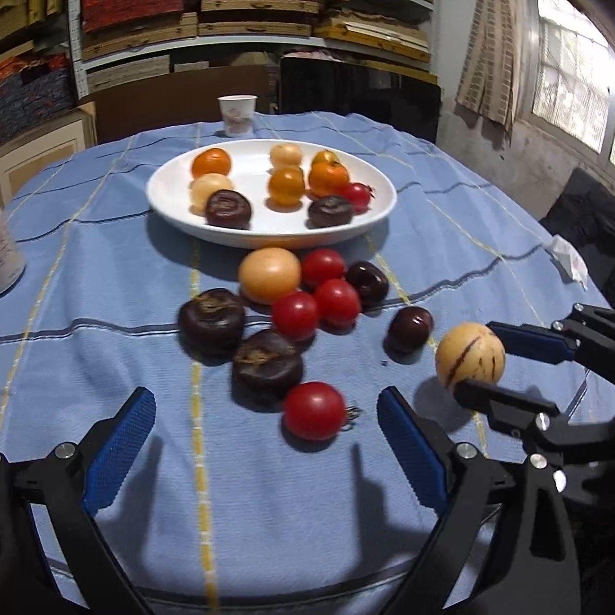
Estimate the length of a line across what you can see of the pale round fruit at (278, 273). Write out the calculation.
True size ~ 4.2 cm
Endpoints: (239, 283), (301, 268)
Apparent size = sqrt((301 - 239)**2 + (283 - 268)**2) = 64 px
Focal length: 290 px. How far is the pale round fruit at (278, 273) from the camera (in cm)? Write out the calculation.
Depth = focal length * true size / apparent size = 290 * 4.2 / 64 = 19.0 cm
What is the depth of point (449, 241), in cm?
26.1
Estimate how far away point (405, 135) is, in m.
0.538
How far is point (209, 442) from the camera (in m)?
0.137
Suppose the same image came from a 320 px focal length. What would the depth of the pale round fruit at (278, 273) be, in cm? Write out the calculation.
Depth = focal length * true size / apparent size = 320 * 4.2 / 64 = 21.0 cm
